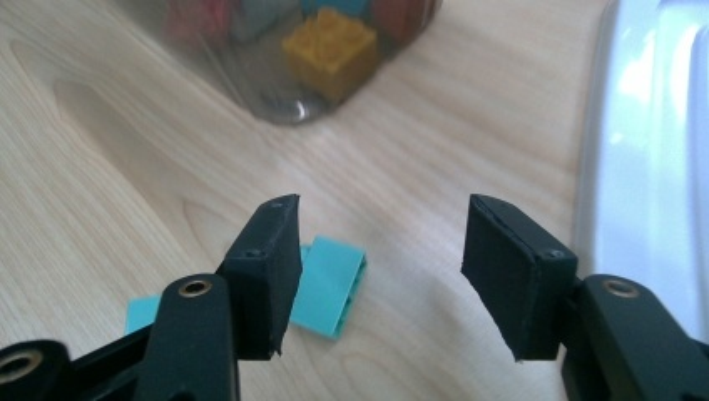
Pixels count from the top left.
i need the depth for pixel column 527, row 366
It's 12.1 cm away.

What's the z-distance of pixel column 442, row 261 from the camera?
Around 13.9 cm.

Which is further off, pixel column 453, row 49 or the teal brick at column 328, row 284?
Pixel column 453, row 49, by depth.

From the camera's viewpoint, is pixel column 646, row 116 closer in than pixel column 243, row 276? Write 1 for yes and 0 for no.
0

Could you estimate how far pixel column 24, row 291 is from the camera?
Looks like 15.4 cm.

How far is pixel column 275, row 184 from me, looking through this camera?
About 16.3 cm.

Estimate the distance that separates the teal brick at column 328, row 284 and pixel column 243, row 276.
Approximately 6.1 cm.

